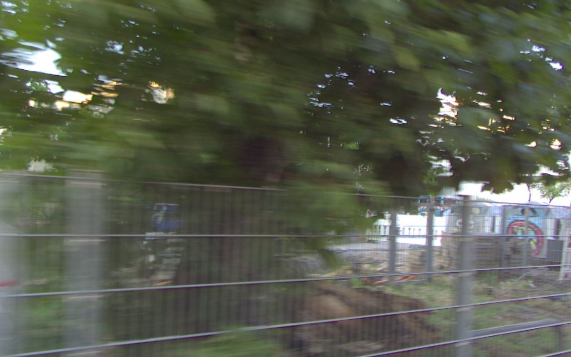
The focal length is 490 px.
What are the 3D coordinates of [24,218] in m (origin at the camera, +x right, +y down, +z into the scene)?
(-1.02, 0.15, 1.81)

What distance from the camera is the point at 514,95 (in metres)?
2.84

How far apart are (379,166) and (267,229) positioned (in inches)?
28.3

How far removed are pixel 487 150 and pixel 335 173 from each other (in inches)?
52.7

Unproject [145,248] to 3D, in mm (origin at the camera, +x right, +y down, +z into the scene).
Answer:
(-599, 286, 2015)

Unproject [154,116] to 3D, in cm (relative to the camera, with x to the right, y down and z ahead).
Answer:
(-54, -25, 199)

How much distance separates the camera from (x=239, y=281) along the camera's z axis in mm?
3275

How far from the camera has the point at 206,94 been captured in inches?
80.0

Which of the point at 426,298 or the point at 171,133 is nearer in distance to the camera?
the point at 171,133

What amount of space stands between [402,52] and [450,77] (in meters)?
0.65

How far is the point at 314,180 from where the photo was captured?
2286 millimetres

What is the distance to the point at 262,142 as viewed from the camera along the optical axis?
2.19m

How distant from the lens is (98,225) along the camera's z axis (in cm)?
202

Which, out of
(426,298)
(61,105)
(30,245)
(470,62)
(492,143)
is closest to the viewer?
(30,245)

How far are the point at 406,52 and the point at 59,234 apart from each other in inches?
66.2

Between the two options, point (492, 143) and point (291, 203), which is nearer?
point (291, 203)

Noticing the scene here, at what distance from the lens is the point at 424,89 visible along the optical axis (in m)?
2.35

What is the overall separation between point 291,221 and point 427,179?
1069 mm

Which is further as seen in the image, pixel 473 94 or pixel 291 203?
pixel 473 94

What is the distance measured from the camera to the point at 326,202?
2.16 metres

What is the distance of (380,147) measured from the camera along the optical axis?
248 centimetres

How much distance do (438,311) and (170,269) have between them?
4665mm

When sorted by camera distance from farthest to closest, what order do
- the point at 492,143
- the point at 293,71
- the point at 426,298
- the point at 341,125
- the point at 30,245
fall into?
the point at 426,298 > the point at 492,143 > the point at 341,125 > the point at 293,71 > the point at 30,245
